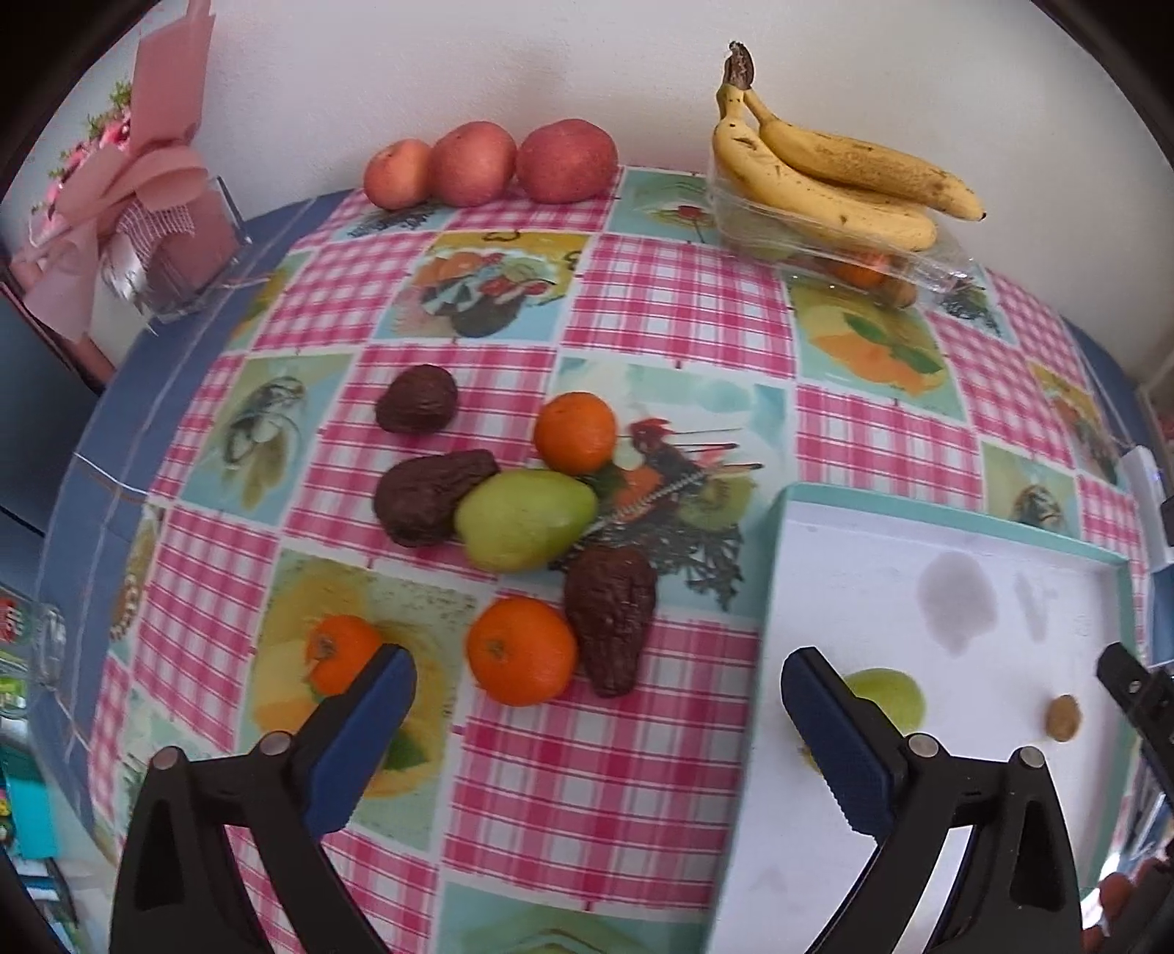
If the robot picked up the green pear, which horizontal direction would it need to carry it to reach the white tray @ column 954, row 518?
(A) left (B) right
(B)
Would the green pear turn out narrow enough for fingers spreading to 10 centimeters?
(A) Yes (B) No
(A)
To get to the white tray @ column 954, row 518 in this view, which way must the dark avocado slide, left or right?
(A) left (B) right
(B)
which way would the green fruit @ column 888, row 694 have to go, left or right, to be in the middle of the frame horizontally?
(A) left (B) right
(A)
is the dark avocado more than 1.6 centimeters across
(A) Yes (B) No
(A)
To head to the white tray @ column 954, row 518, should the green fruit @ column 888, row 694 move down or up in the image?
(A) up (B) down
(A)
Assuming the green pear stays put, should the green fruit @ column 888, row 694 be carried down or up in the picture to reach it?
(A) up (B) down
(A)
